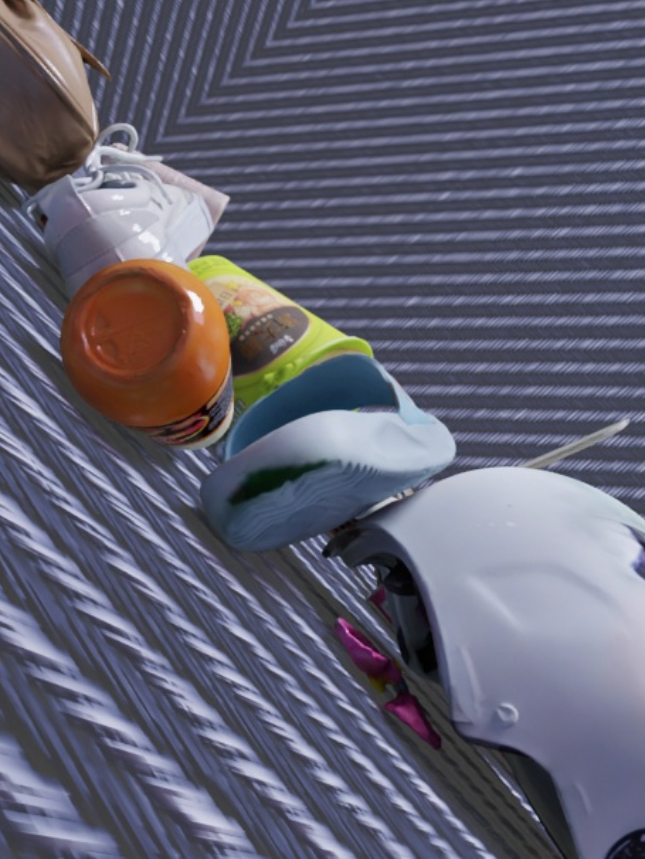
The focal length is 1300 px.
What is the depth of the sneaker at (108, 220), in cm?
75.7
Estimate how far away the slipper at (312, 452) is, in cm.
63.0
